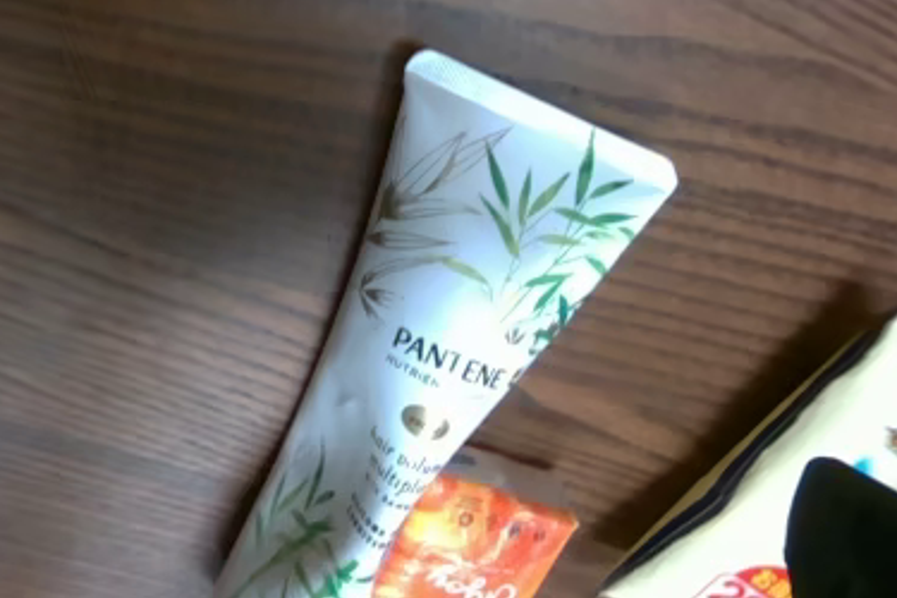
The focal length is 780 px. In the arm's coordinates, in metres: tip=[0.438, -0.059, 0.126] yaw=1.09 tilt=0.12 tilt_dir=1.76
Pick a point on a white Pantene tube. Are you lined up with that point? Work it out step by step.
White Pantene tube: at (517, 197)
Spot straight below the gripper: (320, 173)
Offset right in the image ~ 0.049 m
Offset up in the image ~ 0.002 m
Image right, in the arm's axes = (cos(yaw), sin(yaw)) = (cos(1.09), sin(1.09)) = (0.462, 0.887)
Image up, in the arm's axes = (-sin(yaw), cos(yaw)) = (-0.887, 0.462)
Move = offset right * image right + offset up * image up = 0.049 * (0.462, 0.887) + 0.002 * (-0.887, 0.462) = (0.021, 0.044) m
Target = tip + move = (0.438, -0.059) + (0.021, 0.044) = (0.459, -0.015) m
Distance to move = sqrt(0.021**2 + 0.044**2) = 0.049 m
Lined up (within 0.02 m)? 0.049 >= 0.02, so no
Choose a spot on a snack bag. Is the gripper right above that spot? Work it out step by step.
Snack bag: at (883, 415)
Spot straight below the gripper: (320, 173)
Offset right in the image ~ 0.168 m
Offset up in the image ~ -0.070 m
Image right, in the arm's axes = (cos(yaw), sin(yaw)) = (cos(1.09), sin(1.09)) = (0.462, 0.887)
Image up, in the arm's axes = (-sin(yaw), cos(yaw)) = (-0.887, 0.462)
Move = offset right * image right + offset up * image up = 0.168 * (0.462, 0.887) + (-0.070) * (-0.887, 0.462) = (0.140, 0.117) m
Target = tip + move = (0.438, -0.059) + (0.140, 0.117) = (0.578, 0.058) m
Distance to move = sqrt(0.140**2 + 0.117**2) = 0.182 m
Lined up (within 0.02 m)? 0.182 >= 0.02, so no
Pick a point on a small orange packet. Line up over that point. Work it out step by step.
Small orange packet: at (486, 532)
Spot straight below the gripper: (320, 173)
Offset right in the image ~ 0.047 m
Offset up in the image ~ -0.106 m
Image right, in the arm's axes = (cos(yaw), sin(yaw)) = (cos(1.09), sin(1.09)) = (0.462, 0.887)
Image up, in the arm's axes = (-sin(yaw), cos(yaw)) = (-0.887, 0.462)
Move = offset right * image right + offset up * image up = 0.047 * (0.462, 0.887) + (-0.106) * (-0.887, 0.462) = (0.116, -0.007) m
Target = tip + move = (0.438, -0.059) + (0.116, -0.007) = (0.554, -0.066) m
Distance to move = sqrt(0.116**2 + (-0.007)**2) = 0.116 m
Lined up to begin with (within 0.02 m)? 0.116 >= 0.02, so no
